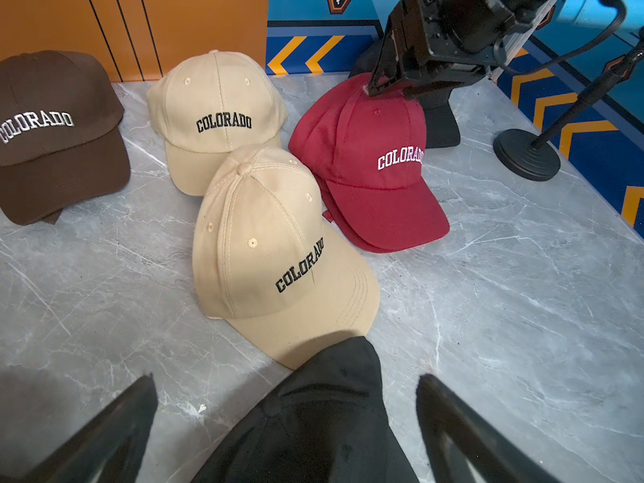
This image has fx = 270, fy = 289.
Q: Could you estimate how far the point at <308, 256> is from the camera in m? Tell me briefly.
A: Roughly 0.287 m.
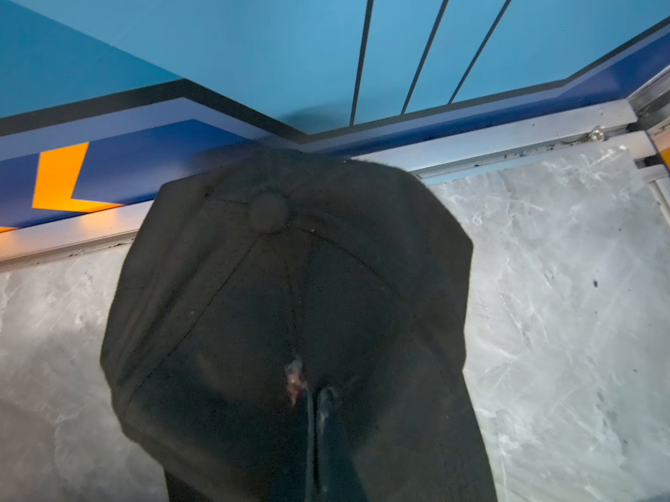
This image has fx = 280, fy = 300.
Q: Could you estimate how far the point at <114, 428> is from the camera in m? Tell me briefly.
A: Roughly 0.163 m.
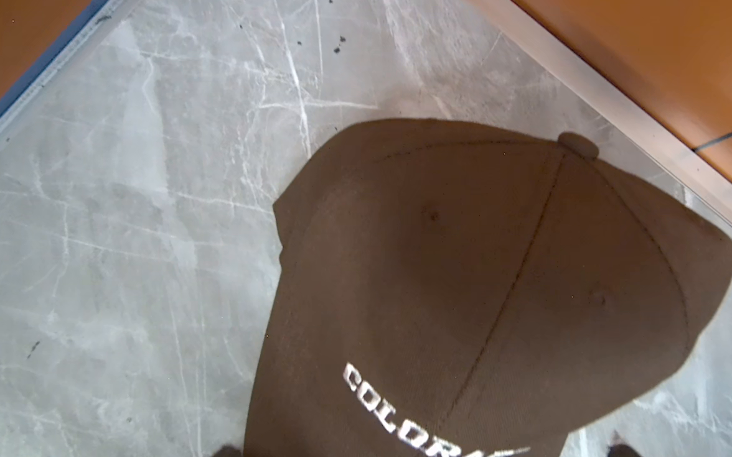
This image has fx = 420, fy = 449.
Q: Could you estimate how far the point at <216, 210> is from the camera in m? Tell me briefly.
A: Roughly 0.236 m.
